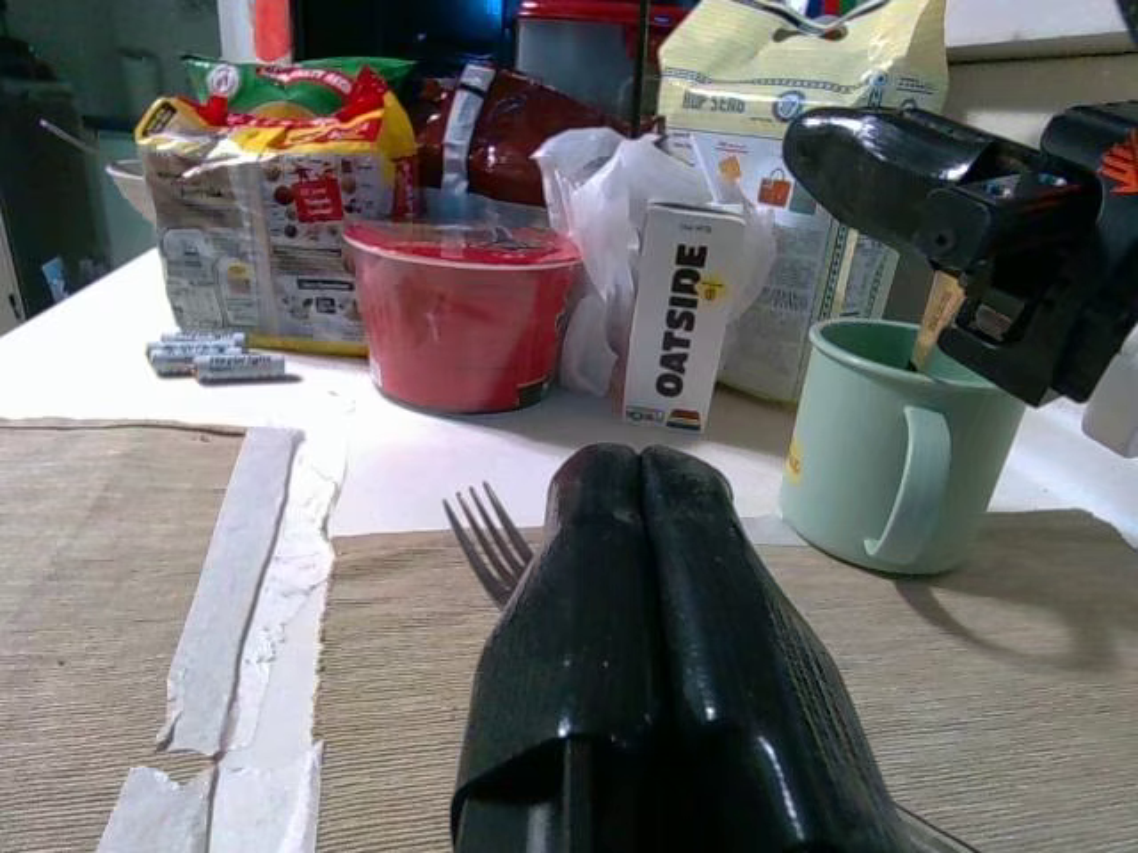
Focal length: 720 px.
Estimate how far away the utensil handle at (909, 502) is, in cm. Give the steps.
Physical span ≈ 5.7 cm
Endpoints: (892, 563), (936, 413)
Apparent span = √((936 − 892)² + (563 − 413)²) = 156 px
Depth = focal length × physical span ÷ apparent span = 720 × 5.7 ÷ 156 = 26.3 cm
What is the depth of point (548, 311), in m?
0.374
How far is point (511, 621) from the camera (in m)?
0.066
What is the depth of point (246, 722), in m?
0.188
